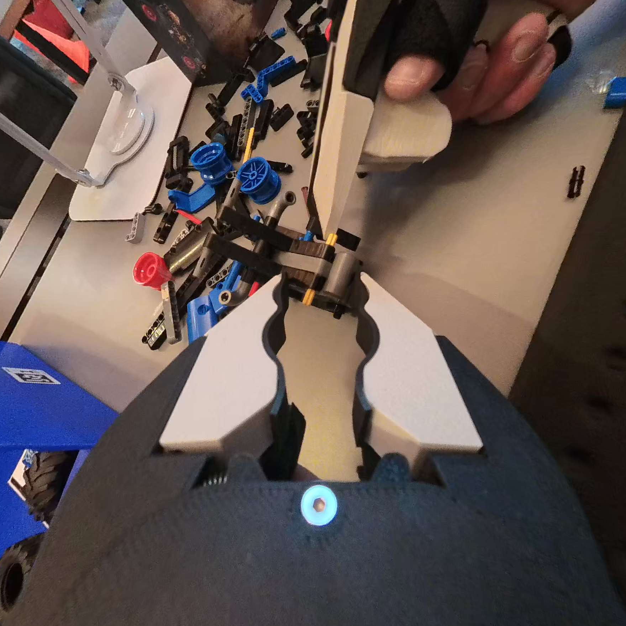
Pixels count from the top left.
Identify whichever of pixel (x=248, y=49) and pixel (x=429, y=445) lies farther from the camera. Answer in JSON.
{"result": "pixel (x=248, y=49)"}
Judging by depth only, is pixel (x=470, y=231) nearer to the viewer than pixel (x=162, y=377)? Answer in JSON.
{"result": false}
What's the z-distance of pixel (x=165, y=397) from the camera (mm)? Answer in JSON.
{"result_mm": 75}
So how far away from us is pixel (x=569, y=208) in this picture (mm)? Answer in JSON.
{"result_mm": 145}
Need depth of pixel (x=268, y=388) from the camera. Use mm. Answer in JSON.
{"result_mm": 76}
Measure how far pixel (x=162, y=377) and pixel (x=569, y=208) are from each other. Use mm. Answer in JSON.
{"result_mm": 201}
